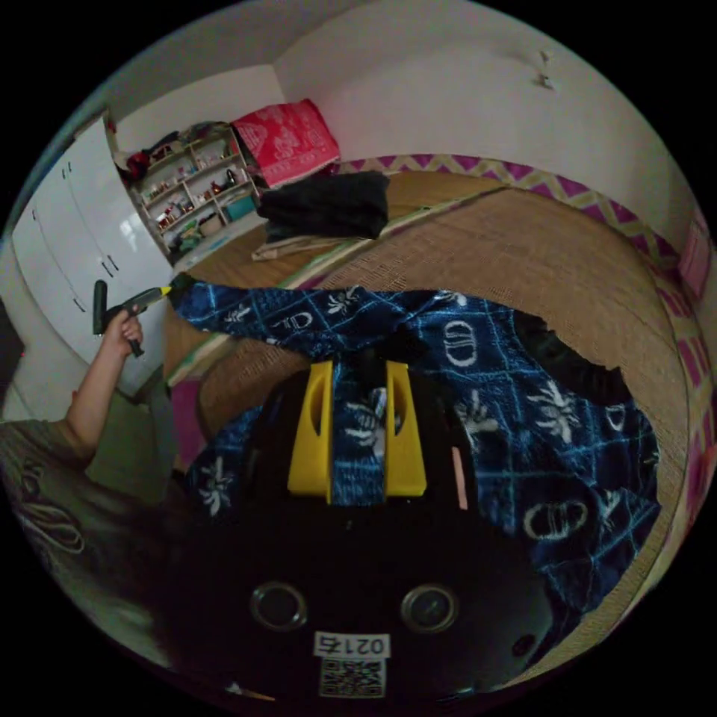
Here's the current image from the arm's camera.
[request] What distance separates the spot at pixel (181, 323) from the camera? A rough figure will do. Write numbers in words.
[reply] Twenty inches
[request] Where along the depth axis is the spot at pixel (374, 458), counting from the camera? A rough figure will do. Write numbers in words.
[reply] Eight inches
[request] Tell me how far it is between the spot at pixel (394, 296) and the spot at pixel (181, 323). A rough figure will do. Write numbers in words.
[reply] Twenty-five inches
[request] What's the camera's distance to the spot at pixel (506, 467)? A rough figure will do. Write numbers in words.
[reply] Seven inches
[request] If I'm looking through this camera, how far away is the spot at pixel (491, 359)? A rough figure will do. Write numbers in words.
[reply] Ten inches
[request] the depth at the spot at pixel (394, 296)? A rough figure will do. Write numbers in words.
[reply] Fourteen inches
